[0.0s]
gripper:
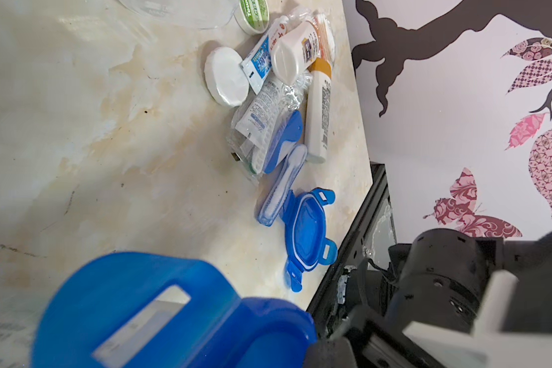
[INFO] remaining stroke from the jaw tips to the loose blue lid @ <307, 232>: 26.9 centimetres.
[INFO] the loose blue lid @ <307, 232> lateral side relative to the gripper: Left.
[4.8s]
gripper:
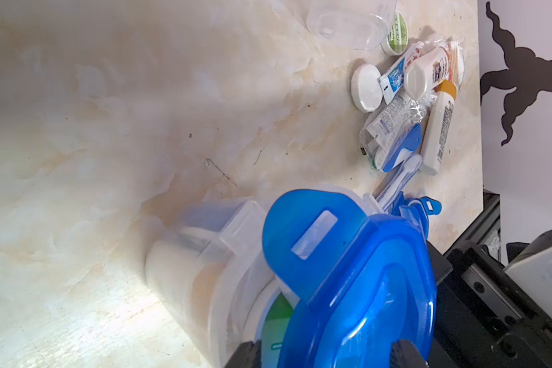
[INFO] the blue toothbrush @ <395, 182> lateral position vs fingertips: Right 8.6 centimetres.
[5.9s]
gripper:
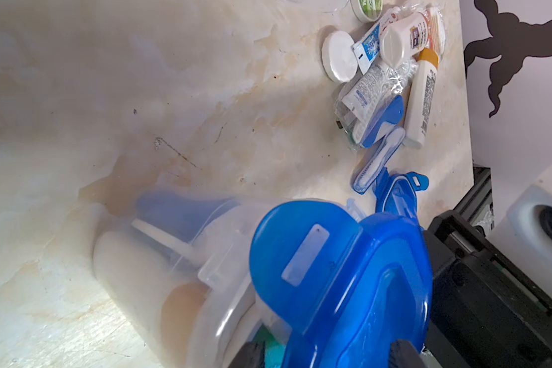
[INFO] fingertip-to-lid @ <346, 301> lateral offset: Right 0.7 centimetres.
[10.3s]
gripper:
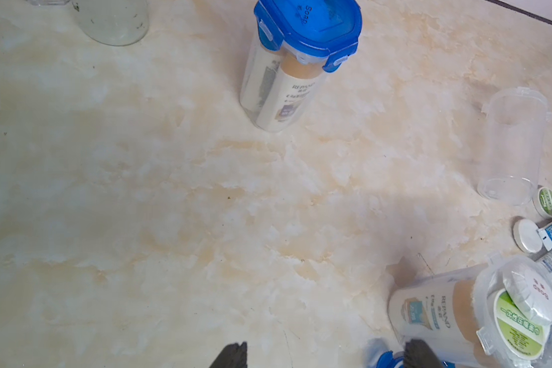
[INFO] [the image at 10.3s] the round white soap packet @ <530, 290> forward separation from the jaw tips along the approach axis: 11.7 centimetres.
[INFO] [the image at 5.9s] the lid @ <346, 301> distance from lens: 9.4 centimetres.
